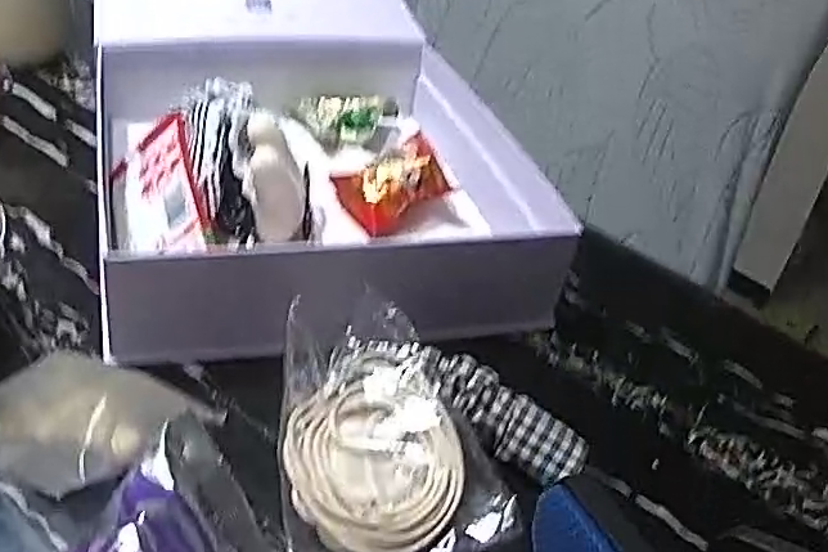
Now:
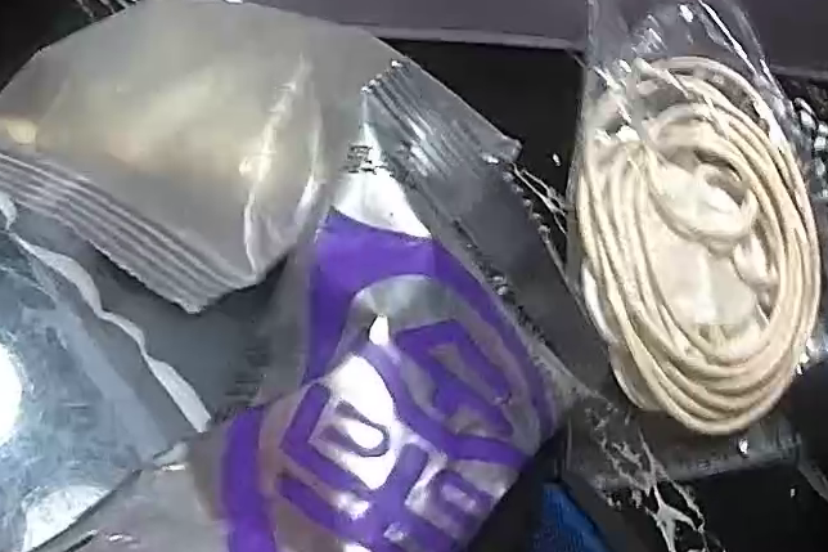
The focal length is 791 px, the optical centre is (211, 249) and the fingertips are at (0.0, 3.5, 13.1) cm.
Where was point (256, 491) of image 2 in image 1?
out of view
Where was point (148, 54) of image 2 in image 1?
[53, 387]
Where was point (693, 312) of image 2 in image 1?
[362, 494]
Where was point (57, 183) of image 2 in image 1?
[9, 453]
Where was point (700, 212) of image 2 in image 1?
[368, 440]
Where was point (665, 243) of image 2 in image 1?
[341, 460]
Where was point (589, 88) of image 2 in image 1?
[294, 384]
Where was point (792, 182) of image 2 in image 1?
[438, 415]
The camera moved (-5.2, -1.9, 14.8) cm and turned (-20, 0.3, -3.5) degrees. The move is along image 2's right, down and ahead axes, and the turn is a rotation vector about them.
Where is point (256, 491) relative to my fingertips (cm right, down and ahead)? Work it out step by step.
Same point in image 1: out of view, so can't triangulate
Depth ≈ 9.3 cm
Right of the camera = (x − centre x) × depth / focal length = (256 − 211) × 9.3 / 791 = 0.5 cm
Down from the camera = (y − centre y) × depth / focal length = (491 − 249) × 9.3 / 791 = 2.8 cm
From the fingertips = (right, down, depth) − fingertips = (0.5, 2.8, 9.3) − (0.0, 3.5, 13.1) = (0.5, -0.7, -3.8) cm
Would closing now pinch that exact spot? maybe
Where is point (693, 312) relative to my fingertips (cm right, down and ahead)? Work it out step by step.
Same point in image 1: (362, 494)
Lens distortion: too large to triangulate
Depth ≈ 13.9 cm
Right of the camera ≈ 9.8 cm
Down from the camera ≈ 1.3 cm
From the fingertips = (right, down, depth) − fingertips = (9.8, 1.3, 13.9) − (0.0, 3.5, 13.1) = (9.8, -2.2, 0.8) cm
Would closing now pinch that exact spot? no
